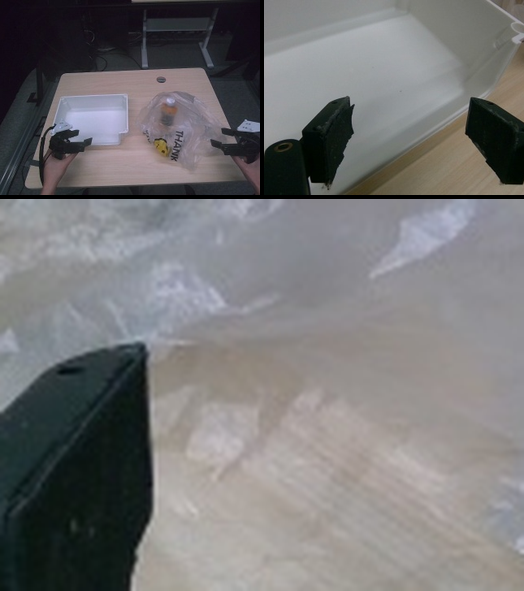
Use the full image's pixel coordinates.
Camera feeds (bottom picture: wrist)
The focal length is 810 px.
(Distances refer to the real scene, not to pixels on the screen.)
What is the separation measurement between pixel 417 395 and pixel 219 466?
0.052 meters

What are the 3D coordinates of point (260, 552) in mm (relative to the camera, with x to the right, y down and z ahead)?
(0, 35, 188)

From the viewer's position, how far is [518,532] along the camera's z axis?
17.9 centimetres

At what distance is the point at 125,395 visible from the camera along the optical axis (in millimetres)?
93

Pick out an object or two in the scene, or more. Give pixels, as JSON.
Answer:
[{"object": "crumpled bag", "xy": [398, 260]}]

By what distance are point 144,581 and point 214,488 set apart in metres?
0.027

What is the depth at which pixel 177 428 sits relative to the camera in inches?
8.27

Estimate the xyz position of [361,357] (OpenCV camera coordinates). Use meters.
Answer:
(0.026, -0.010, 0.211)

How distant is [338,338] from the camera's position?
0.210 metres

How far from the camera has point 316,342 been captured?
212 mm

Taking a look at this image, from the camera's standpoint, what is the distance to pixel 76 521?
7.8 centimetres

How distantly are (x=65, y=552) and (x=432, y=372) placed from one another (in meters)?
0.144

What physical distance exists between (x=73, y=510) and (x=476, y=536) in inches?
4.88

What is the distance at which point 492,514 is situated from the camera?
0.183 m

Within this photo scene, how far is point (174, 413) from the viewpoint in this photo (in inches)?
8.37
